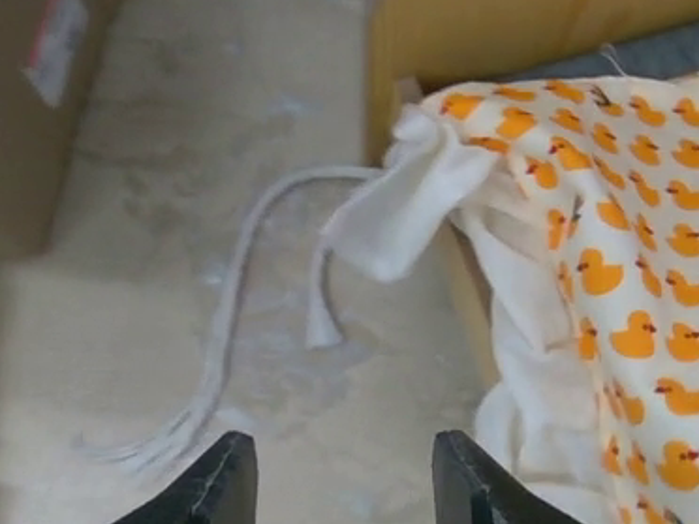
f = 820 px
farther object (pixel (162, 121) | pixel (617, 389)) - pixel (162, 121)
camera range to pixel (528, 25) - 13.1 in
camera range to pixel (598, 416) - 11.3 in
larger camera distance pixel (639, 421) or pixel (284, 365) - pixel (284, 365)
